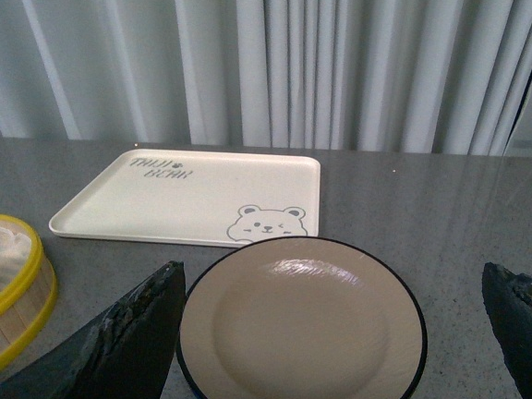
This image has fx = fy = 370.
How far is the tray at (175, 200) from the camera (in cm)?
58.4
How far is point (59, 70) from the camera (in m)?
0.687
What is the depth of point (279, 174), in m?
0.660
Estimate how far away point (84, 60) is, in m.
0.708
